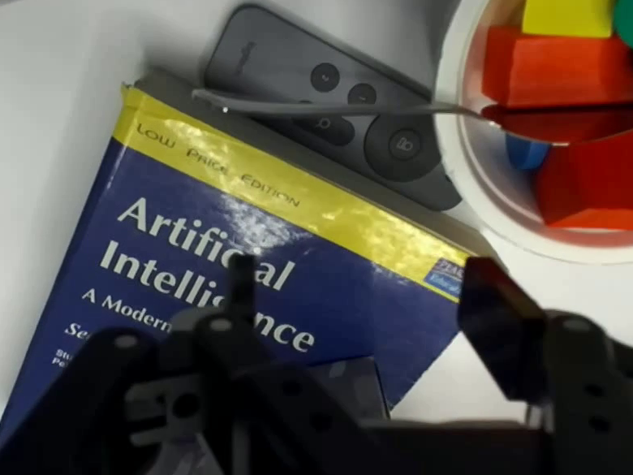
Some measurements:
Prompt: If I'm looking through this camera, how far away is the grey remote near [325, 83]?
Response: Approximately 10.8 inches.

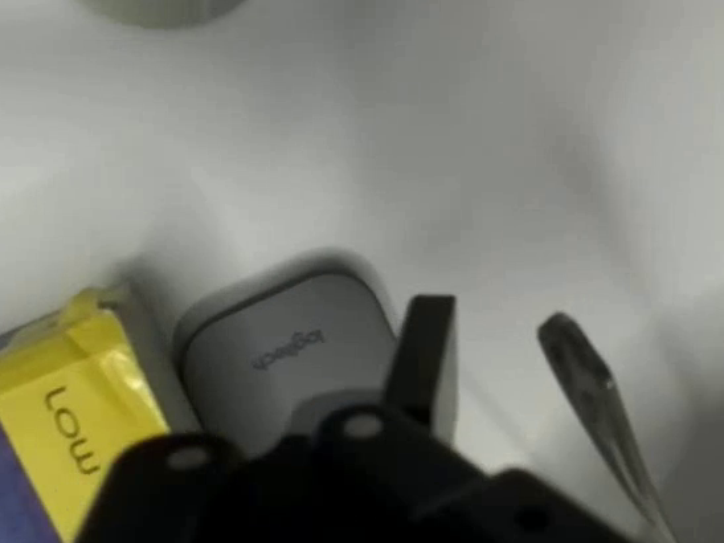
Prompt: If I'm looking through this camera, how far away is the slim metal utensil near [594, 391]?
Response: Approximately 9.5 inches.

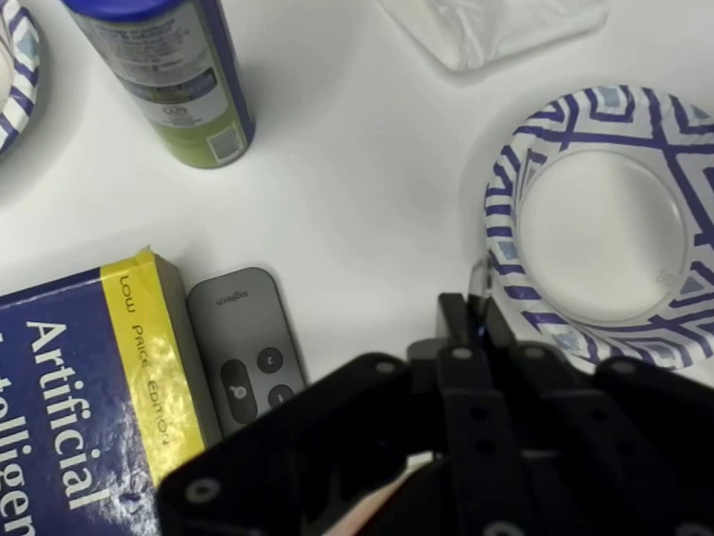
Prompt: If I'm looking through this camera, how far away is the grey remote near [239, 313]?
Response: Approximately 11.2 inches.

